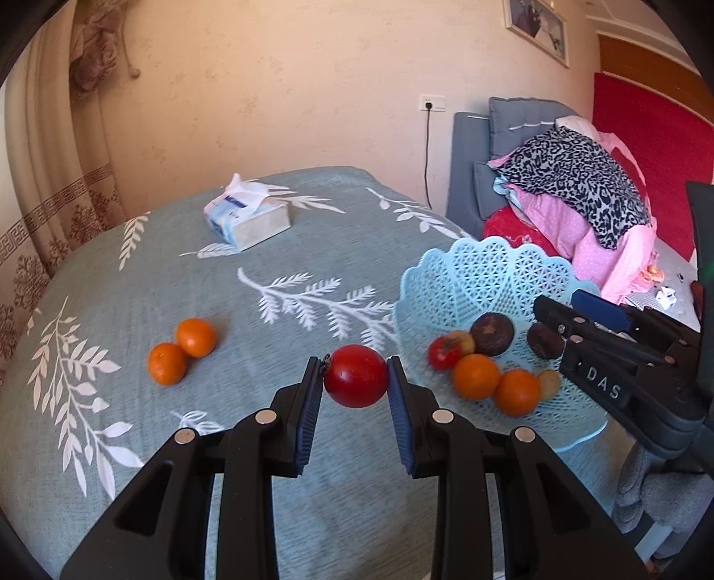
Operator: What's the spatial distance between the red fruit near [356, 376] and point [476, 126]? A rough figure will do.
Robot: Approximately 1.63 m.
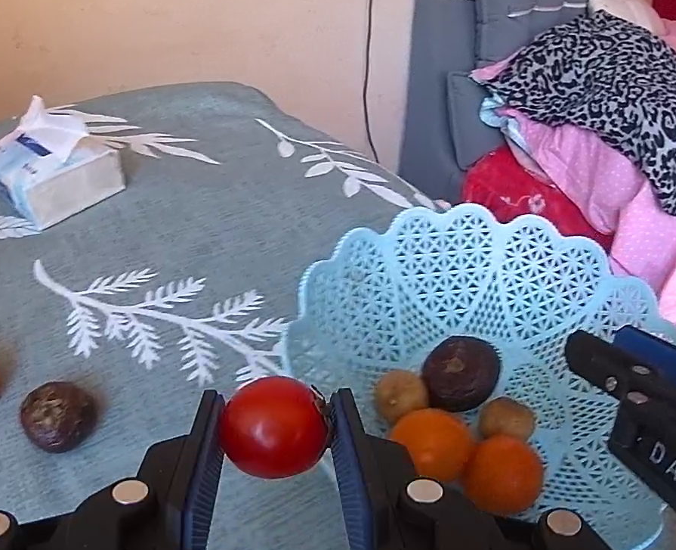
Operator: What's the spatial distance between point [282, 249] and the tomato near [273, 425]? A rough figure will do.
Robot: Approximately 0.24 m.
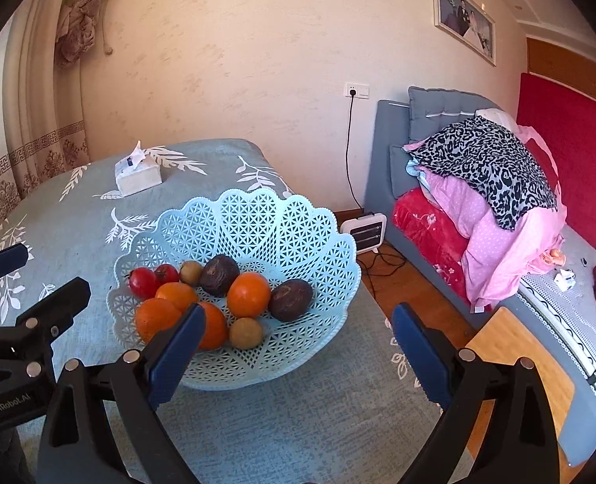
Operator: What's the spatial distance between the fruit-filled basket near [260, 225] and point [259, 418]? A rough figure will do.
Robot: Approximately 0.20 m.
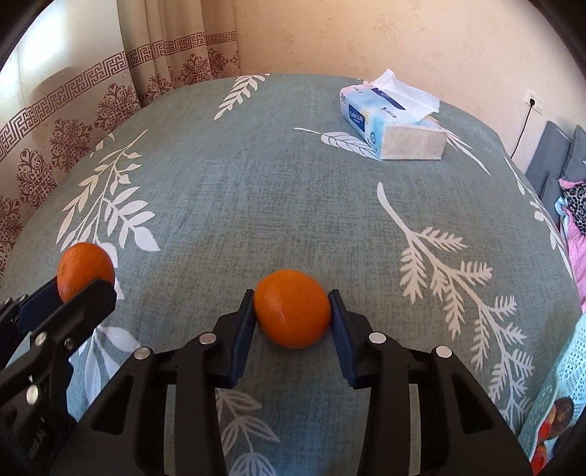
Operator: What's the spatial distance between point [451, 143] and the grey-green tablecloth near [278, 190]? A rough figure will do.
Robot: Approximately 0.27 m.
